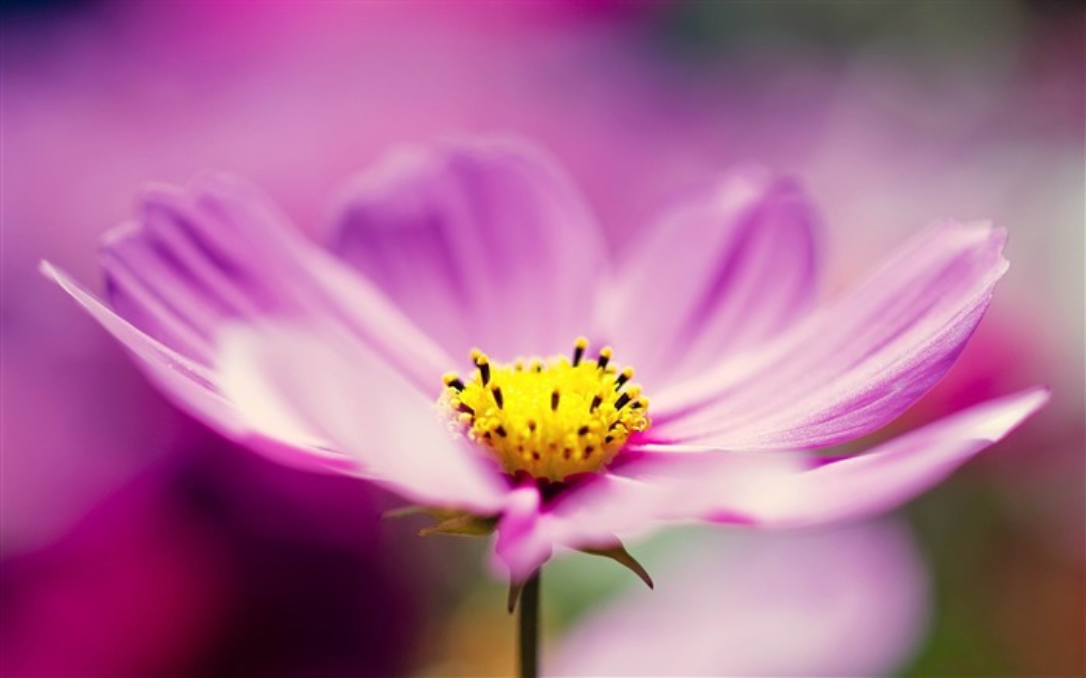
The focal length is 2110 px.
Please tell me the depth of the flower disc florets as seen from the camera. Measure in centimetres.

15.2

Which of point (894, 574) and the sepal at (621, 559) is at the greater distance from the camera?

point (894, 574)

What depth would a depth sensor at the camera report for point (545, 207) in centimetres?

18.1

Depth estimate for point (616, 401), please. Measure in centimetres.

16.0

